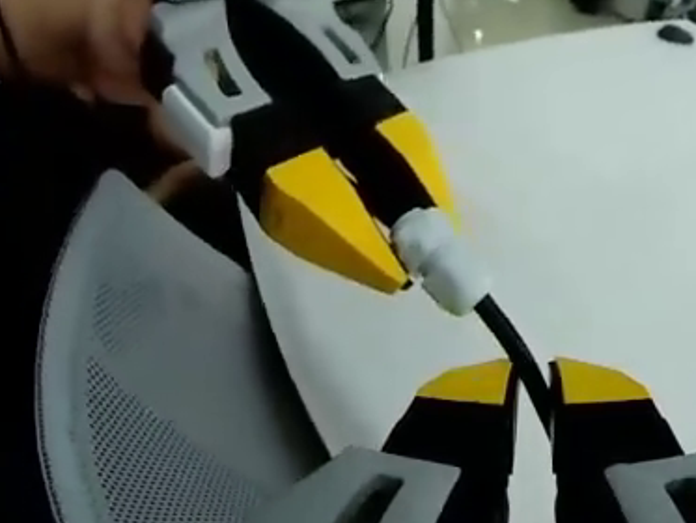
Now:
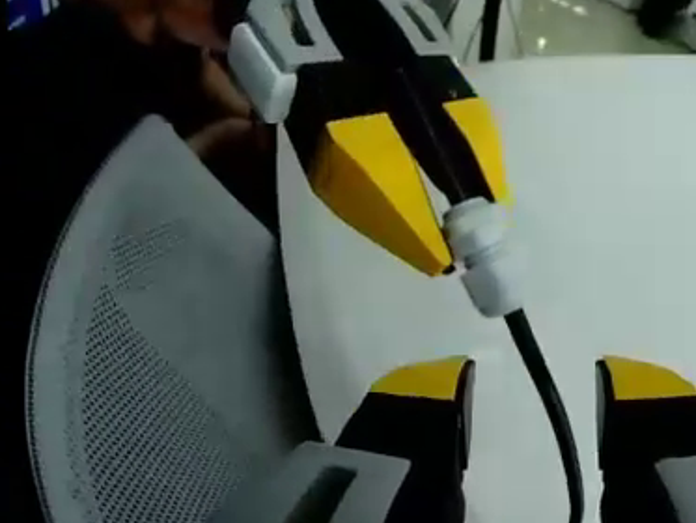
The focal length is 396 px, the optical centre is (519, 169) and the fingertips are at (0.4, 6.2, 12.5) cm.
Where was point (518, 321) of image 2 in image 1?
[487, 308]
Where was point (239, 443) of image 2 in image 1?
[244, 475]
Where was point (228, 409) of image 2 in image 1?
[229, 447]
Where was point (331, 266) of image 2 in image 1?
[306, 294]
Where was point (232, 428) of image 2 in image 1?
[235, 464]
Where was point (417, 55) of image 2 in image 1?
[342, 80]
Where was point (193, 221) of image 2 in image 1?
[164, 275]
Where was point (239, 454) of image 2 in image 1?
[245, 485]
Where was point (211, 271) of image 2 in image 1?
[191, 320]
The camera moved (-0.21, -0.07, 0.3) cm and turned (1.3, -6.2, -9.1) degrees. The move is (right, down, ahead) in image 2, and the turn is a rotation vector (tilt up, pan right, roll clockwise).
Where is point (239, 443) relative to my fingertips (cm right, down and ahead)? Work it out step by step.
Same point in image 1: (244, 475)
Lens distortion: too large to triangulate
Depth by eye ≈ 15.6 cm
Right of the camera ≈ -17.7 cm
Down from the camera ≈ 17.3 cm
Offset = (right, down, depth) − fingertips = (-17.7, 17.3, 15.6) − (0.4, 6.2, 12.5) = (-18.1, 11.1, 3.1) cm
Is that point where the fingertips would close? no
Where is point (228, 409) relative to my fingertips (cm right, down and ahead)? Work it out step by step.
Same point in image 1: (229, 447)
Lens distortion: too large to triangulate
Depth by eye ≈ 16.6 cm
Right of the camera ≈ -18.6 cm
Down from the camera ≈ 15.4 cm
Offset = (right, down, depth) − fingertips = (-18.6, 15.4, 16.6) − (0.4, 6.2, 12.5) = (-19.0, 9.2, 4.1) cm
Is that point where the fingertips would close? no
